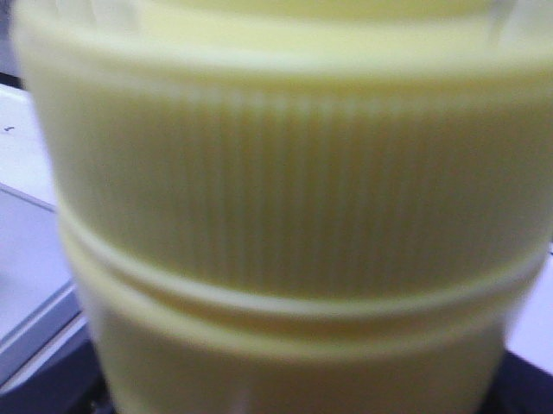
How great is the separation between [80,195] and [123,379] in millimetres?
118

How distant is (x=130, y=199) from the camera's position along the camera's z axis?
150 millimetres

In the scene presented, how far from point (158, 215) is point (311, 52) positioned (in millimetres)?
112

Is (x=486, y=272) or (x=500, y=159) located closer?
(x=486, y=272)

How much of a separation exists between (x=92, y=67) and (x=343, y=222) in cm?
16.3

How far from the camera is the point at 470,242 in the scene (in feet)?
0.46

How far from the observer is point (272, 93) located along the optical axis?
0.12 m

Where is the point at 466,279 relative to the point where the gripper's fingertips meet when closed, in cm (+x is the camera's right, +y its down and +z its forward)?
(5.7, -0.6, 1.8)

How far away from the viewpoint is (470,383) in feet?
0.22

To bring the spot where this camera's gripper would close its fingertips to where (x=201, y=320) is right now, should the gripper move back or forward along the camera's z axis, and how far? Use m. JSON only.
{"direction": "back", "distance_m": 0.026}

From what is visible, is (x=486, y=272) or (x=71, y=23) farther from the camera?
(x=71, y=23)

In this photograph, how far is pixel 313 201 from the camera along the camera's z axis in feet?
0.23

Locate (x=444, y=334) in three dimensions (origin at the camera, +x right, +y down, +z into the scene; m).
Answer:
(0.033, 0.026, 0.082)

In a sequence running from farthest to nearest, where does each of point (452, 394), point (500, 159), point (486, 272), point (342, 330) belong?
1. point (500, 159)
2. point (486, 272)
3. point (342, 330)
4. point (452, 394)

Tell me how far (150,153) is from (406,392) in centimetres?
11.0

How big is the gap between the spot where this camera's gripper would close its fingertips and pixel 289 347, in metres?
0.05

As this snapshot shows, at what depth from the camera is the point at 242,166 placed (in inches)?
3.76

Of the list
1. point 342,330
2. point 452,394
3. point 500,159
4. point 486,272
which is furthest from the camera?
point 500,159

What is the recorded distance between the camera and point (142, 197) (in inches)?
5.68

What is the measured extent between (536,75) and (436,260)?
0.266ft

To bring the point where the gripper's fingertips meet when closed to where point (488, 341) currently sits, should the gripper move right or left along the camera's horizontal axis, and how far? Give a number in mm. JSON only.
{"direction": "right", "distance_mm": 39}

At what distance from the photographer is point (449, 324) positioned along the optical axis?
3.44 inches

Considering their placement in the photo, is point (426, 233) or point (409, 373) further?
point (426, 233)

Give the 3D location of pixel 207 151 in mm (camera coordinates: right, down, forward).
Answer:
(-18, -12, 115)

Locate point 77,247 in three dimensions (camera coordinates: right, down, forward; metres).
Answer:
(-0.070, 0.018, 0.152)

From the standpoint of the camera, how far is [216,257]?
0.282ft
